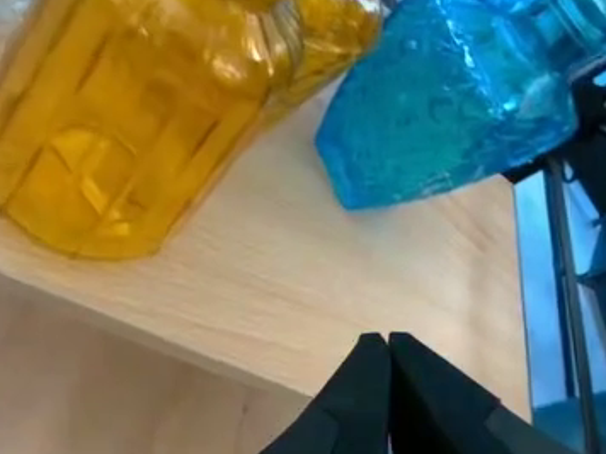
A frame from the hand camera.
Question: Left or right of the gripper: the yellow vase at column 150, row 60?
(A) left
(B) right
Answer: A

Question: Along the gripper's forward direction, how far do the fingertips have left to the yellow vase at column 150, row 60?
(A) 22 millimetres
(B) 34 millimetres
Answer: B

